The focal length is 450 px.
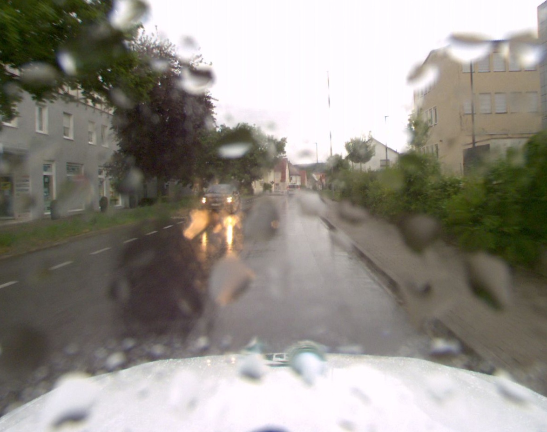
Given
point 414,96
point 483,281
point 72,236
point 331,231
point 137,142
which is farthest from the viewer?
point 414,96

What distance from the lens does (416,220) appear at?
41.0 ft

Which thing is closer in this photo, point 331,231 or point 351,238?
point 351,238

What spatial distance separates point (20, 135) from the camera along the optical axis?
21675mm

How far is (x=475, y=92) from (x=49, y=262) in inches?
1368

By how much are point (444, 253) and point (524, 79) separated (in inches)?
1300

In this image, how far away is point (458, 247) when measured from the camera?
9.12m

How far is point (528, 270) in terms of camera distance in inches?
264

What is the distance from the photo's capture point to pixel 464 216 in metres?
8.53

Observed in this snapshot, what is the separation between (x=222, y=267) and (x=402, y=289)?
11.5 ft

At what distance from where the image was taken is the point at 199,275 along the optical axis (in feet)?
25.0

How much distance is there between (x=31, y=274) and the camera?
26.6 feet

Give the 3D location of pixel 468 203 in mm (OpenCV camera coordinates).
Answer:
(3664, -242, 8420)

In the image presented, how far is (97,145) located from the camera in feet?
99.7

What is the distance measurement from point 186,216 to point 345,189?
1025cm

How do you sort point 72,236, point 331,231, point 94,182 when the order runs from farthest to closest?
point 94,182 → point 331,231 → point 72,236

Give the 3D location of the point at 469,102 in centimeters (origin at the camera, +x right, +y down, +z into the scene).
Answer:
(1562, -894, 3510)

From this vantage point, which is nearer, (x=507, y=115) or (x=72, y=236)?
(x=72, y=236)

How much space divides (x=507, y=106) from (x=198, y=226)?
26.1m

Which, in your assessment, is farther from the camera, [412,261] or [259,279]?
[412,261]

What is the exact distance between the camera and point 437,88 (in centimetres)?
3993

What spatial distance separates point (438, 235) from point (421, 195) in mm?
1843

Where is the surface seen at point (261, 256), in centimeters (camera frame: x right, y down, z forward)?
(-23, 81, 939)
